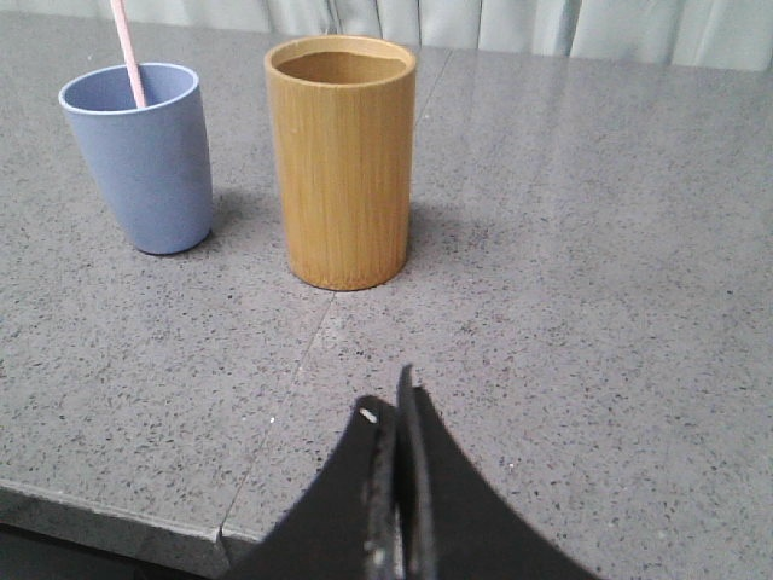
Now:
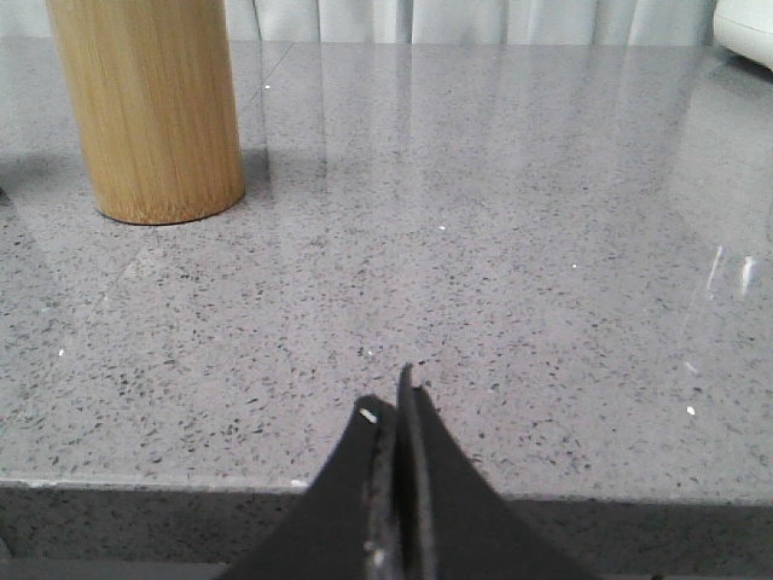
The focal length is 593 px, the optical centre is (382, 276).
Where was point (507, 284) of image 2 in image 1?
[638, 406]
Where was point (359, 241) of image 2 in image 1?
[505, 332]
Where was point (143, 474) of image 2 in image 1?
hidden
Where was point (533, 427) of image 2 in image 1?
[643, 569]
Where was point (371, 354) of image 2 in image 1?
[511, 466]
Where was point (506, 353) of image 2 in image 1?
[629, 486]
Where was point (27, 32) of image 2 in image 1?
[212, 24]
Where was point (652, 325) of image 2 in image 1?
[768, 477]
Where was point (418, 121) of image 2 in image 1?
[569, 177]
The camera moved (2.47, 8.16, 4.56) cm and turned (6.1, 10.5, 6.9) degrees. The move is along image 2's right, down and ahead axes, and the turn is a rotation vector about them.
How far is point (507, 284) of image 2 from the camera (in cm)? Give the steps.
Match in image 1: (638, 406)
Lens distortion: small
Corrected for the turn = (638, 406) rotated by (-6.1, -10.5, -6.9) degrees = (539, 439)
Parallax in y = 439 - 284 = 155 px
Pixels from centre = 439 - 276 = 163 px
Depth = (focal length * move down - pixels from centre * move ahead) / parallax = (593 * 8.16 - 163 * 4.56) / 155 = (4838.88 - 743.28) / 155 = 4095.6 / 155 = 26.4 cm
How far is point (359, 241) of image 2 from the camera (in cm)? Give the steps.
Match in image 1: (505, 332)
Lens distortion: small
Corrected for the turn = (505, 332) rotated by (-6.1, -10.5, -6.9) degrees = (405, 386)
Parallax in y = 386 - 241 = 145 px
Pixels from centre = 386 - 276 = 110 px
Depth = (focal length * move down - pixels from centre * move ahead) / parallax = (593 * 8.16 - 110 * 4.56) / 145 = (4838.88 - 501.6) / 145 = 4337.28 / 145 = 29.9 cm
